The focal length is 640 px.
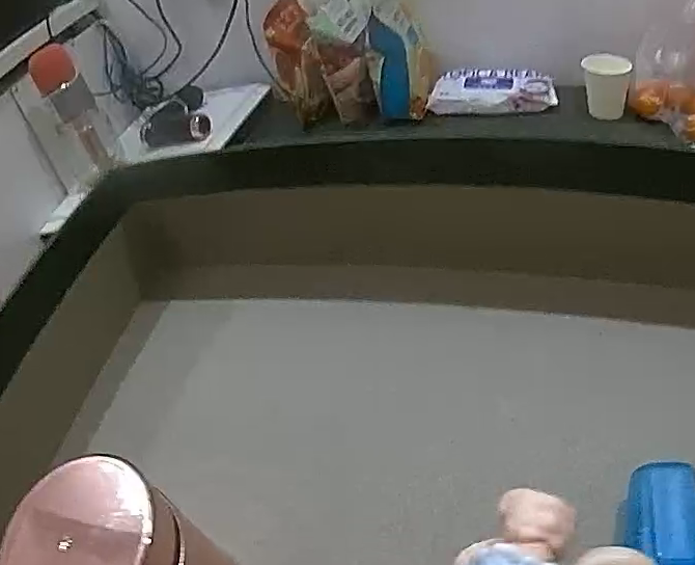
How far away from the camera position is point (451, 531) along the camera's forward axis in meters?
0.158

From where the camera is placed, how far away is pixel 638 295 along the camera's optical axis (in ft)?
0.663

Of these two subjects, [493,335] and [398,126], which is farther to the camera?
[398,126]

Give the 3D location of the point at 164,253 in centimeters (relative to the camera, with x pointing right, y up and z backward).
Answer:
(-7.6, 1.5, -26.3)

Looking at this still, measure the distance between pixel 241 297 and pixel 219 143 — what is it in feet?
2.737

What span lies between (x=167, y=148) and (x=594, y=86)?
0.685m

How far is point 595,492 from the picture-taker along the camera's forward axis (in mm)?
155

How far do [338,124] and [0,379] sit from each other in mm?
907

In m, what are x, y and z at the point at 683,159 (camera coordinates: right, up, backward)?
(0.099, 0.043, -0.175)

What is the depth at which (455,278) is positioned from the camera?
0.743 feet

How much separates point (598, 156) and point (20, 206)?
1021mm

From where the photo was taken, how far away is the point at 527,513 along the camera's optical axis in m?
0.115

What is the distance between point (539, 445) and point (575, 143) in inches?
3.66

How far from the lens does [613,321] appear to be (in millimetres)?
199

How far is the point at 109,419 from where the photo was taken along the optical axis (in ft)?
0.732

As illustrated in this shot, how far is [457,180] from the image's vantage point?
0.208 metres

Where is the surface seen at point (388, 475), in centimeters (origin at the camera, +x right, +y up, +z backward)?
(1.1, -5.5, -17.6)

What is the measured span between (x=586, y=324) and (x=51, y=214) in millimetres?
1053

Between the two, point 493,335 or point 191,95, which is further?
point 191,95

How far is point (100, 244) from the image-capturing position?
244 millimetres

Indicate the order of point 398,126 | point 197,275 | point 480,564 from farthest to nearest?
point 398,126
point 197,275
point 480,564

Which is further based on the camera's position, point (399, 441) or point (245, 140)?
point (245, 140)

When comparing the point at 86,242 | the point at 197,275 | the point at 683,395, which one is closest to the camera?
the point at 683,395
